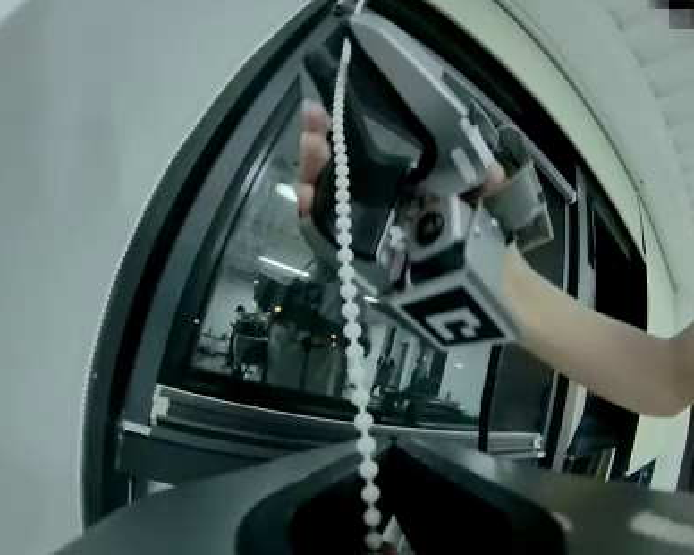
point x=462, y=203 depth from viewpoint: 116 millimeters
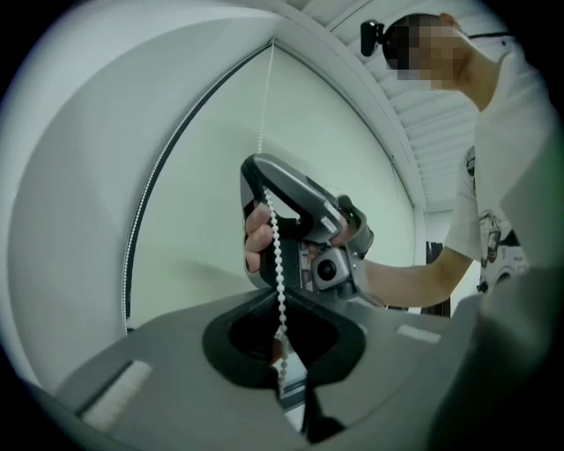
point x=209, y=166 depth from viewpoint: 235 millimeters
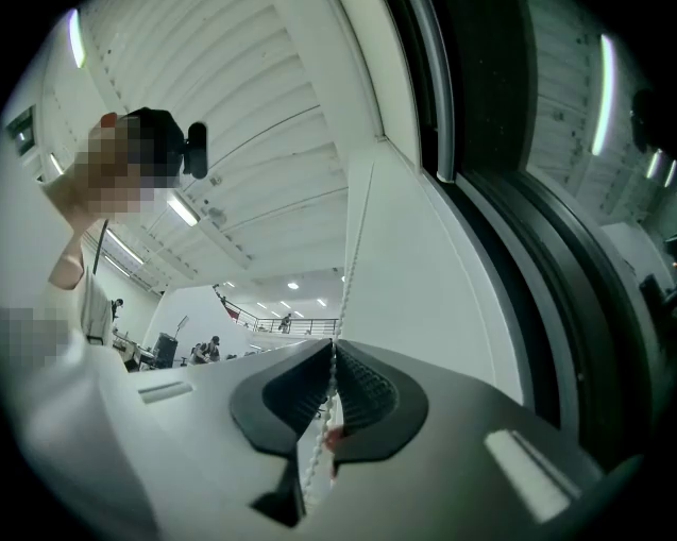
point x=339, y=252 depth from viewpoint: 1812 millimeters
